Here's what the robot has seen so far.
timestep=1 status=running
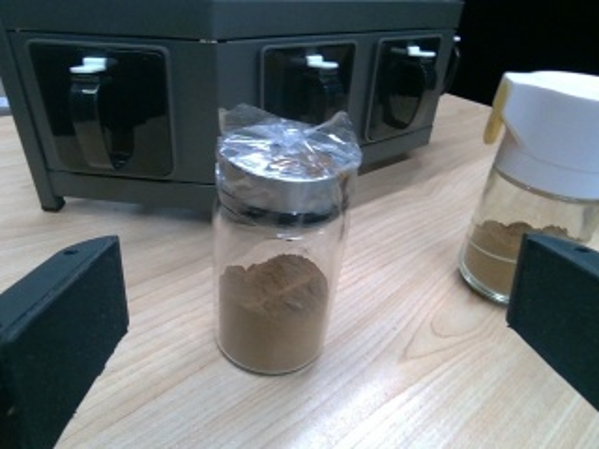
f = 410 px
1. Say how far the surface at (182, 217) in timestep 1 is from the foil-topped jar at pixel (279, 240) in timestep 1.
6.8 inches
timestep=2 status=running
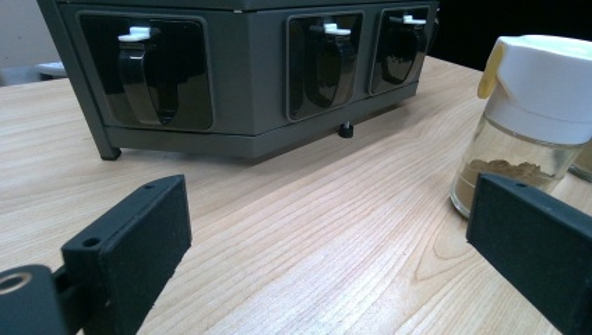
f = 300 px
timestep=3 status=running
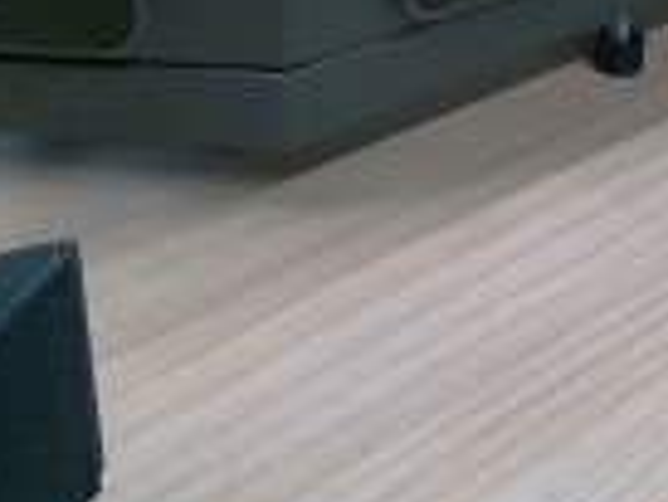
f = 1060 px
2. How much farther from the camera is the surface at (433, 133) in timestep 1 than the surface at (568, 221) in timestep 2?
19.4 inches
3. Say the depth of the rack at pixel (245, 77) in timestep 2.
8.8 inches
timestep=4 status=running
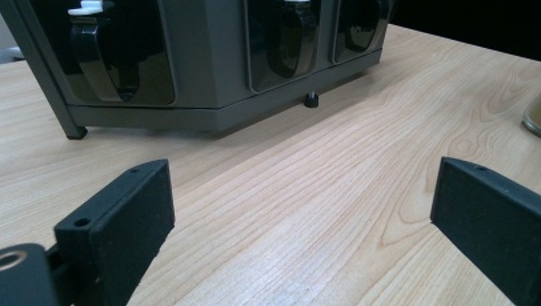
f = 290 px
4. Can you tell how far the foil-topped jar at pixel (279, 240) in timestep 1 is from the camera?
6.3 inches
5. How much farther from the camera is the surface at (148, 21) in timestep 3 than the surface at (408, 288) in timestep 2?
2.2 inches
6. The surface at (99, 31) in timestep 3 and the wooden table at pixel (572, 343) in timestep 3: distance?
4.9 inches
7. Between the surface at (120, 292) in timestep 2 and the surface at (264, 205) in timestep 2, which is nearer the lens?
the surface at (120, 292) in timestep 2
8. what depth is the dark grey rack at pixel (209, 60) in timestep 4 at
8.4 inches
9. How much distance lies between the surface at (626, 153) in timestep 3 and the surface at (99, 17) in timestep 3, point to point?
5.7 inches
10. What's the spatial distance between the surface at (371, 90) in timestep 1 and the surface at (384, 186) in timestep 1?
3.9 inches
